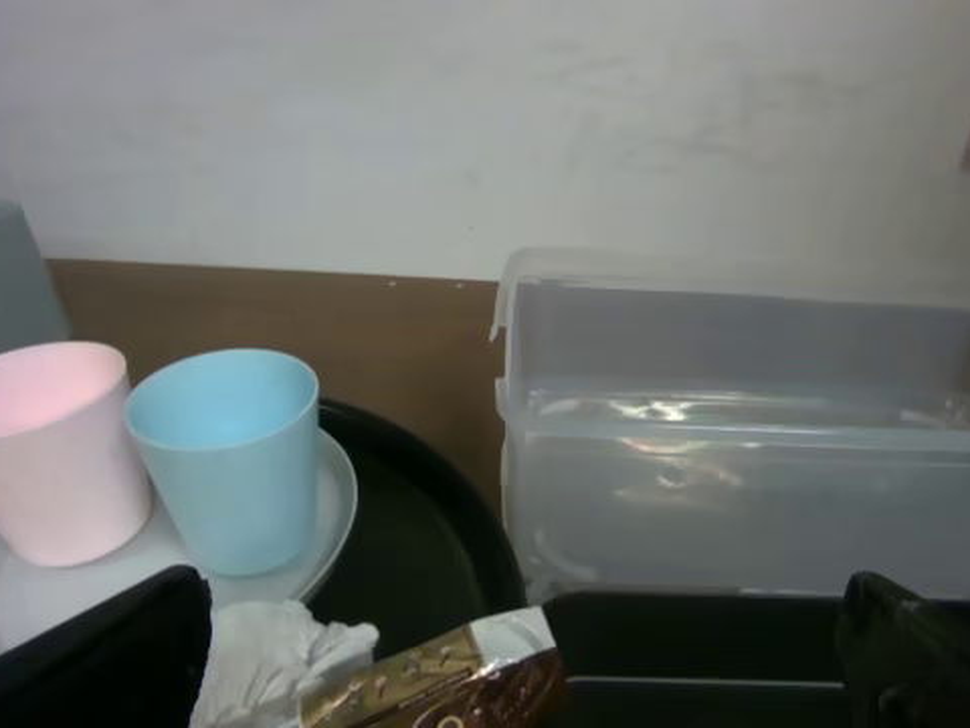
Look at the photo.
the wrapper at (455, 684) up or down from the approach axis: Down.
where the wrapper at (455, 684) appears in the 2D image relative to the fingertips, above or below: Below.
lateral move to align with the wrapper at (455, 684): Left by 1.9 cm.
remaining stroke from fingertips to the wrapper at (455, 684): 6.6 cm.
